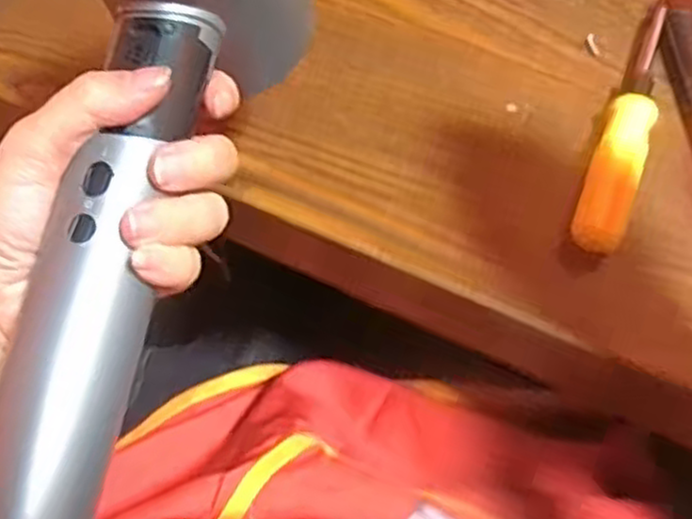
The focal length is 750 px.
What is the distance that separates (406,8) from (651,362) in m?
0.22

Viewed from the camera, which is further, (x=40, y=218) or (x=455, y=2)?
(x=455, y=2)

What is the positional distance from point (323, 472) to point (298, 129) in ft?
0.55

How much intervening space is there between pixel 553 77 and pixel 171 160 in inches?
10.02

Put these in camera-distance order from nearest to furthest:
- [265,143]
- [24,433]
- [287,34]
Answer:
[24,433] → [287,34] → [265,143]

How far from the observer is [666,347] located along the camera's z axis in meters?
0.34

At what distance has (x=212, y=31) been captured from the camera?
0.788 feet

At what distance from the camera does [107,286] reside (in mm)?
211

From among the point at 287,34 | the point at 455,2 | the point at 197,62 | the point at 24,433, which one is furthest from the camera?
the point at 455,2

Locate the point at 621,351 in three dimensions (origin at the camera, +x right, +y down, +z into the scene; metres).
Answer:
(0.107, 0.036, 0.342)

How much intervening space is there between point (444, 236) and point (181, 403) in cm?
20.9

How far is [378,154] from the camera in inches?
14.80

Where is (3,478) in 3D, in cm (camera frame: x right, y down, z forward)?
(-9.3, 6.0, 19.4)

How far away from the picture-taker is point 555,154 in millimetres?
384

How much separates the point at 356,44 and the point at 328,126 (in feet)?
0.20

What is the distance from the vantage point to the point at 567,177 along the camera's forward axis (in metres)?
0.38

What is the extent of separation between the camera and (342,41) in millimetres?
409

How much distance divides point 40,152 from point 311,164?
172 mm

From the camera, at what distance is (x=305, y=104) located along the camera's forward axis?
1.262 feet

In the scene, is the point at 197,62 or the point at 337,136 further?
the point at 337,136

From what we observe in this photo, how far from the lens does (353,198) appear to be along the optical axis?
0.36 m

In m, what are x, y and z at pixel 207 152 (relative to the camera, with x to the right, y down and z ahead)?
(-0.042, -0.033, 0.225)

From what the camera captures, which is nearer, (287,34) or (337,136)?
(287,34)
